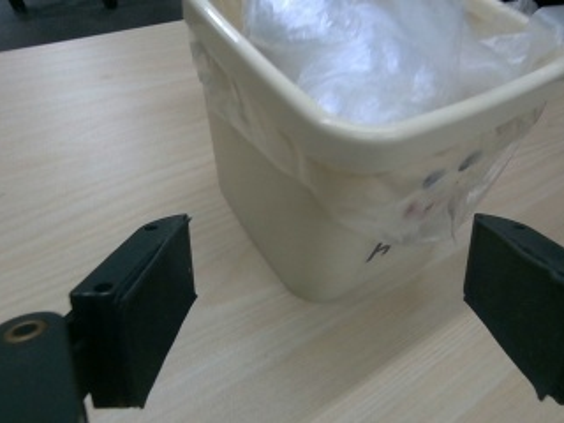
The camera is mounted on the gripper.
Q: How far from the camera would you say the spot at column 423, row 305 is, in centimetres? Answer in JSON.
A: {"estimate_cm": 25}
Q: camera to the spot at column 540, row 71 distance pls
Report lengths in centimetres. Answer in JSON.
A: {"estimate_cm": 16}
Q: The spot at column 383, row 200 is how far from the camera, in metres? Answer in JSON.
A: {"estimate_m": 0.16}
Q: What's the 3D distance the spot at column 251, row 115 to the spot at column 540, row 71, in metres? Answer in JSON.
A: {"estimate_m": 0.13}
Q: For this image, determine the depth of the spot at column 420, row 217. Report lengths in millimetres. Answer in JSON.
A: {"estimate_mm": 183}
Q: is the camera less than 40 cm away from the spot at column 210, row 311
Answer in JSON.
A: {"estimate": true}
